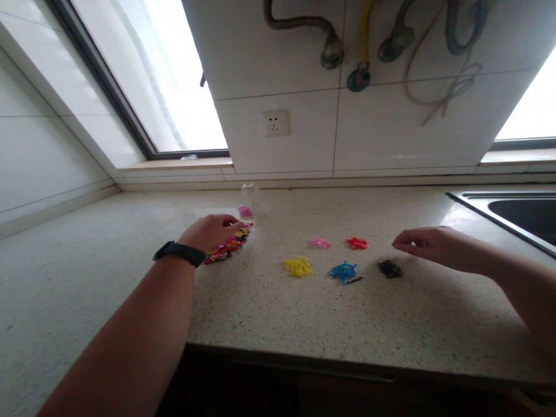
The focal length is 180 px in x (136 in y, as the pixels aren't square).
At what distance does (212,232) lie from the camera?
1.092 ft

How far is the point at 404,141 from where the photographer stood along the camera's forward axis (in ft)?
1.71

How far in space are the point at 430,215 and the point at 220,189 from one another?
710mm

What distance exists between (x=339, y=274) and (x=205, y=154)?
32.30 inches

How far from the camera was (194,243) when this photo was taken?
30.6 centimetres

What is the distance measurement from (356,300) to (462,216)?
396 millimetres

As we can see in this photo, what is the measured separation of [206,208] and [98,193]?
586 millimetres

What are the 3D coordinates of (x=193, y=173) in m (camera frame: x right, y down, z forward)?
(-0.332, -0.183, 0.727)

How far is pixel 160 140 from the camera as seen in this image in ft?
3.12

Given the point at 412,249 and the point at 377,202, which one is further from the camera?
the point at 377,202

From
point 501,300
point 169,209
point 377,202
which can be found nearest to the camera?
point 501,300

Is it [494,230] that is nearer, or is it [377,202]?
[494,230]

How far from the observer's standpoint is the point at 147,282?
0.26 m

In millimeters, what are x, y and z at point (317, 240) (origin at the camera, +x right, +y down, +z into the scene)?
(84, 89, 387)

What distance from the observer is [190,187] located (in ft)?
2.58

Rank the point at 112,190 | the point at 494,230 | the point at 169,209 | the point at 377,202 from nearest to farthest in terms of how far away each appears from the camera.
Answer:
the point at 494,230, the point at 377,202, the point at 169,209, the point at 112,190

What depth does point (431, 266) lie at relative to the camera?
0.30 m

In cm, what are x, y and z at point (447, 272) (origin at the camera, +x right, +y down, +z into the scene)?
(27.6, 13.9, 28.5)

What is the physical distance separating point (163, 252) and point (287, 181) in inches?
19.54

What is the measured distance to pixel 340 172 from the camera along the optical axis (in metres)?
0.63

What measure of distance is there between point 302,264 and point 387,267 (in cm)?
14.7

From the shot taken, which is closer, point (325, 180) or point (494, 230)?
point (494, 230)

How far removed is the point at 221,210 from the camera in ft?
1.87
